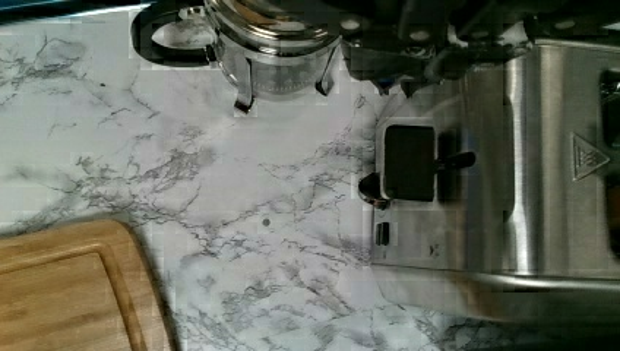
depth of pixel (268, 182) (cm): 37
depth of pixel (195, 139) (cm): 37
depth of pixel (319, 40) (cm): 27
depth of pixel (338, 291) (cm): 36
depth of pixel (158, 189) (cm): 36
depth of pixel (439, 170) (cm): 23
